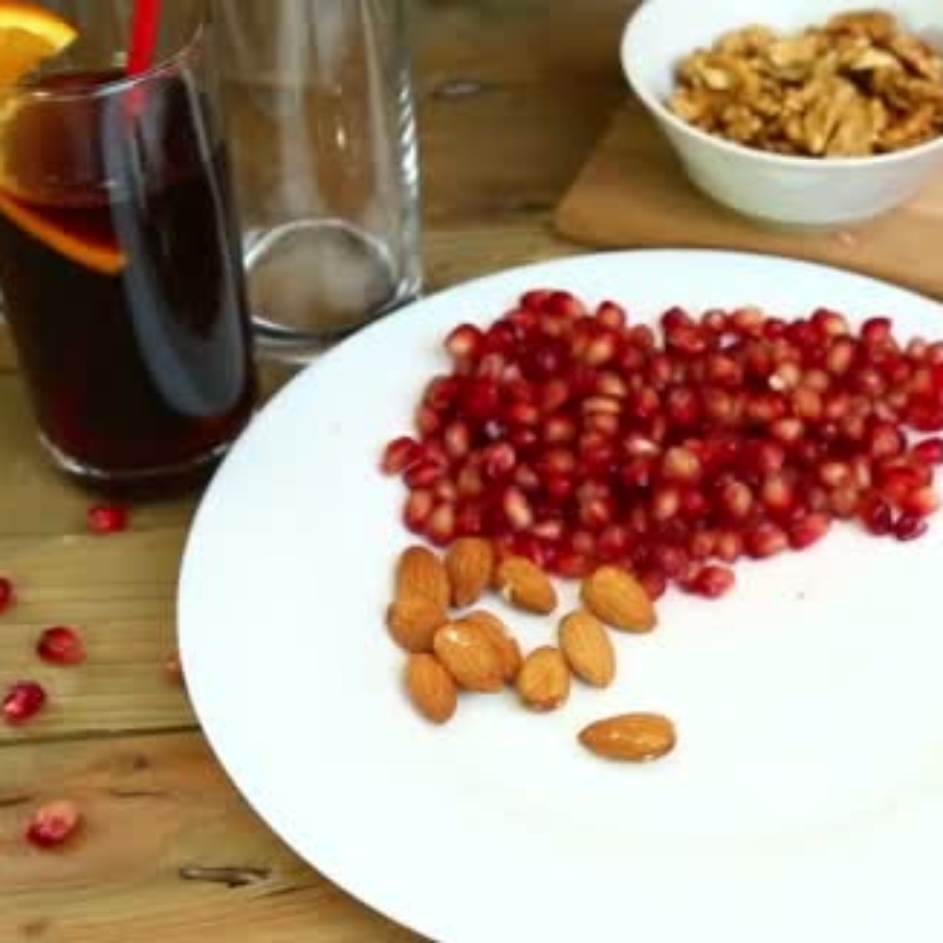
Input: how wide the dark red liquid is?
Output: 2.4 inches.
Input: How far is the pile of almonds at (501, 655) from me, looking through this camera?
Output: 28.5 inches.
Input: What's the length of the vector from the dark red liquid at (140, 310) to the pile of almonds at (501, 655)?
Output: 5.0 inches.
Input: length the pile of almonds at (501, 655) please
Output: 3.0 inches.
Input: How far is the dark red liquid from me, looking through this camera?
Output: 29.3 inches.
